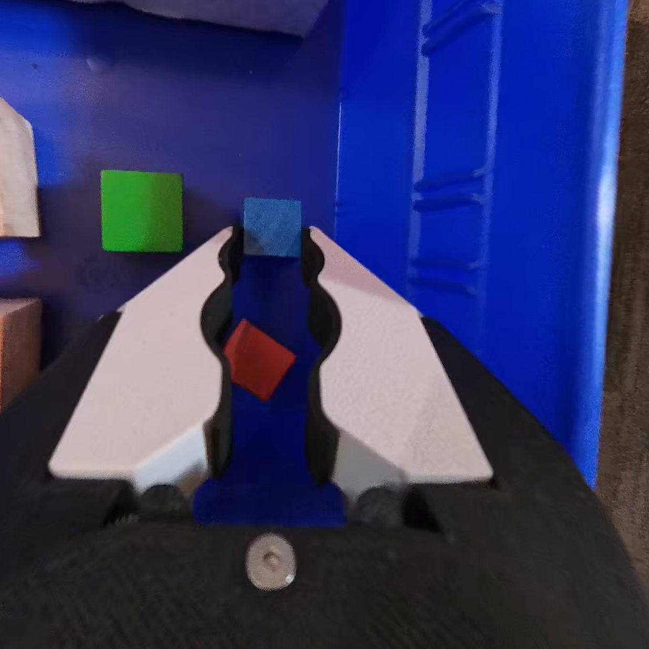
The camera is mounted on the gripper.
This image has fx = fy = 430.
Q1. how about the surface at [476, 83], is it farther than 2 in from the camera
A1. yes

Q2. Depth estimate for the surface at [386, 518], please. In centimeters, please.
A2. Roughly 6.3 cm.

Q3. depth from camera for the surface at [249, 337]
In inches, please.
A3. Around 5.9 in.

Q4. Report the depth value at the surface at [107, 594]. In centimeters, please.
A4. About 4.9 cm.

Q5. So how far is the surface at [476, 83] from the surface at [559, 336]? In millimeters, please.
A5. Around 66 mm.

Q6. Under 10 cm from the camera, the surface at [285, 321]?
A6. no

